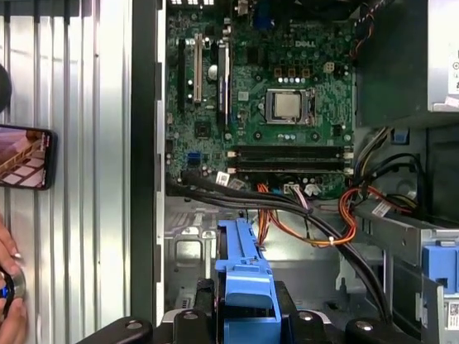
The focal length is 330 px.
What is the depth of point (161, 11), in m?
0.272
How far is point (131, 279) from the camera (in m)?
0.265
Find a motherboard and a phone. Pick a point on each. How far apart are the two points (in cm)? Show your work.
Motherboard: pixel (260, 92), depth ≈ 42.2 cm
Phone: pixel (4, 155), depth ≈ 41.9 cm
Difference across the image ≈ 34.1 cm
Depth difference = 42.2 − 41.9 = 0.3 cm
Total distance = √(difference across the image² + depth difference²) = √(34.1² + 0.3²) = 34.1 cm
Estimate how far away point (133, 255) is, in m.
0.265
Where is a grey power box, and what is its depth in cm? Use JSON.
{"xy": [422, 77], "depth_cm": 29.5}
